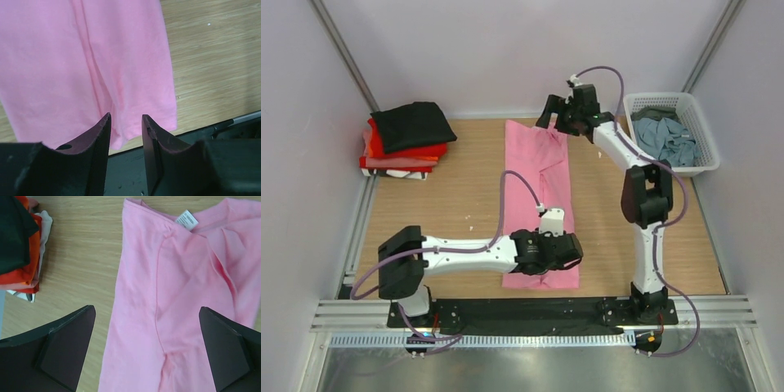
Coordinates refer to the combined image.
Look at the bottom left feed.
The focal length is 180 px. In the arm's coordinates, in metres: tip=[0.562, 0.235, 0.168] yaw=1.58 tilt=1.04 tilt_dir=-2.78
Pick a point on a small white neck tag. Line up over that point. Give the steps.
Small white neck tag: at (186, 220)
Going straight down, the gripper lands at: (194, 305)
Gap right in the picture ≈ -0.009 m
Gap up in the picture ≈ 0.130 m
Picture right, in the arm's axes = (cos(yaw), sin(yaw)) = (cos(1.58), sin(1.58)) = (-0.009, 1.000)
Picture up, in the arm's axes = (-sin(yaw), cos(yaw)) = (-1.000, -0.009)
Move = gap right × picture right + gap up × picture up = -0.009 × (-0.009, 1.000) + 0.130 × (-1.000, -0.009) = (-0.130, -0.010) m
New position = tip + move = (0.562, 0.235) + (-0.130, -0.010) = (0.432, 0.225) m
Distance to move = √((-0.130)² + (-0.010)²) = 0.130 m
Lined up before moving (within 0.02 m)? 0.130 ≥ 0.02, so no
